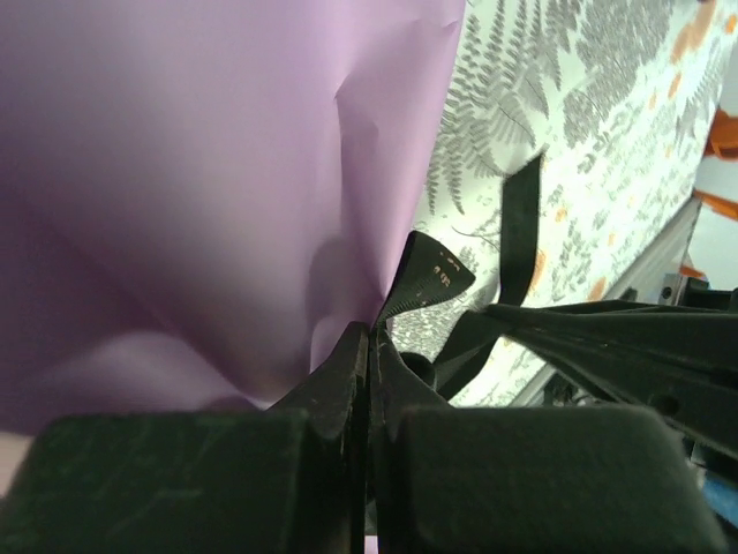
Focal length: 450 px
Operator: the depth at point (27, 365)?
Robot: Point (27, 365) lies at roughly 13.7 centimeters from the camera.
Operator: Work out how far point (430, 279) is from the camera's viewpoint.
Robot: Point (430, 279) is at a depth of 14.9 centimeters.
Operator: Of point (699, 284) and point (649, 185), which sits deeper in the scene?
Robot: In this photo, of point (699, 284) and point (649, 185), the more distant one is point (649, 185).
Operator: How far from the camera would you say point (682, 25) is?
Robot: The estimated depth of point (682, 25) from the camera is 36.6 centimeters.
